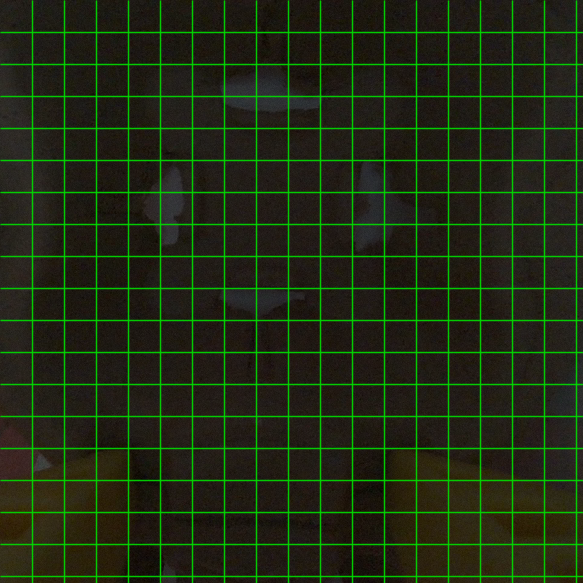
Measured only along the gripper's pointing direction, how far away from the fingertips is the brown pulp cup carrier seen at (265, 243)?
38 mm
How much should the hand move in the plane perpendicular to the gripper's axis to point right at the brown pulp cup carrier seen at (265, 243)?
1 mm to the right, then 34 mm up
